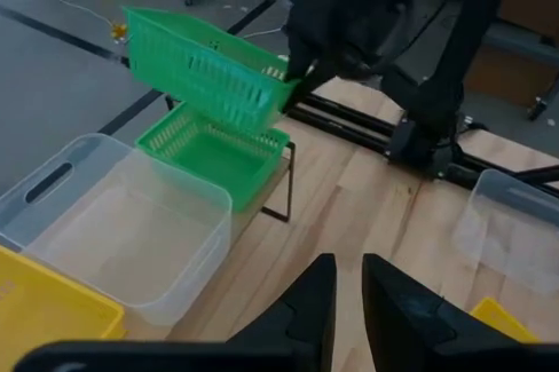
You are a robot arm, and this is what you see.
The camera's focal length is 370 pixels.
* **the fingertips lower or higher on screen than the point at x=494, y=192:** Lower.
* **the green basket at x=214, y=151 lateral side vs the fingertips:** Left.
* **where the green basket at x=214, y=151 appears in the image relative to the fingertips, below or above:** Above.
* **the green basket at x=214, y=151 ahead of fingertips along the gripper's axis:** 0.399 meters.
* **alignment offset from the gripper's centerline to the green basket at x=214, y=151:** 0.154 meters left; 0.042 meters down.
